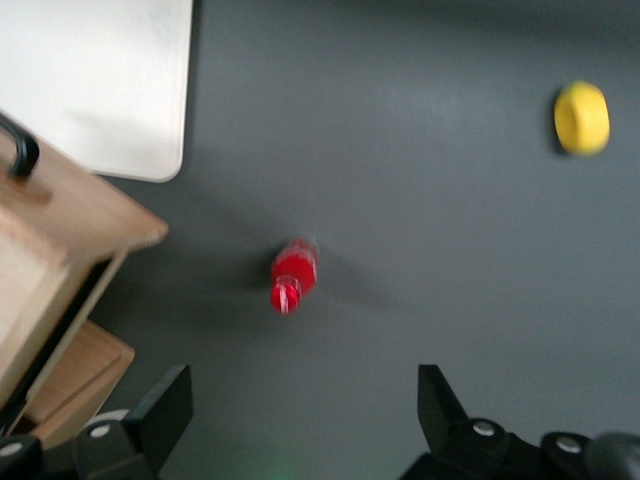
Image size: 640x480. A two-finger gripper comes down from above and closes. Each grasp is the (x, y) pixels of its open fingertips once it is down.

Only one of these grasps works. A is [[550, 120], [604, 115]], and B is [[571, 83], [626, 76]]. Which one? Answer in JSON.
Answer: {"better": "A", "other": "slips"}

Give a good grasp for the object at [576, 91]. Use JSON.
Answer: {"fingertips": [[543, 108], [610, 108]]}

